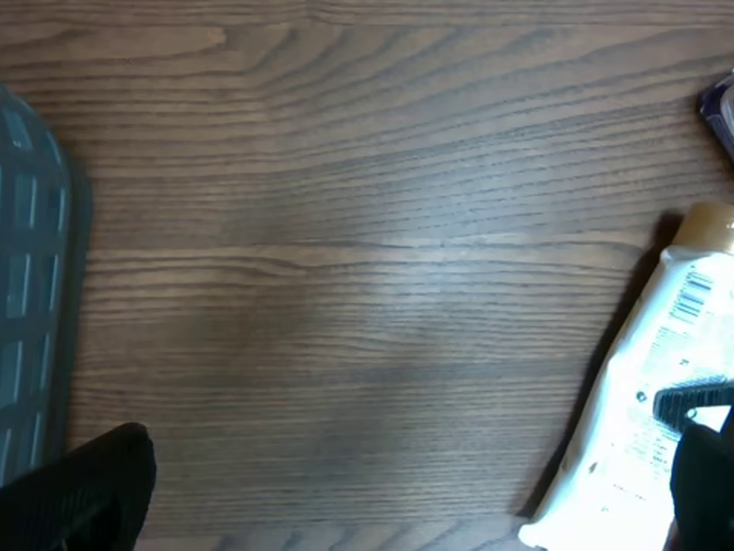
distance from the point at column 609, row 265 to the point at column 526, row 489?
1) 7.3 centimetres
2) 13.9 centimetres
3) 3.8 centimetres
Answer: 2) 13.9 centimetres
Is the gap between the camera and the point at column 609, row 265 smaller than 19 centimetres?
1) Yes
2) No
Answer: 2) No
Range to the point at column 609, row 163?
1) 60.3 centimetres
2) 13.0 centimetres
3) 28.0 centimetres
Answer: 3) 28.0 centimetres
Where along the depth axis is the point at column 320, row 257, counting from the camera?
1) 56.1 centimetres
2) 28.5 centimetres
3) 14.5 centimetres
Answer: 2) 28.5 centimetres
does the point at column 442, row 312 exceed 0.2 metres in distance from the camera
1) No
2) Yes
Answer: 2) Yes
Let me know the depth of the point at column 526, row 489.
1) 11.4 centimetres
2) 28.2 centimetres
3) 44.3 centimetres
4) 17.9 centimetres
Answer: 2) 28.2 centimetres
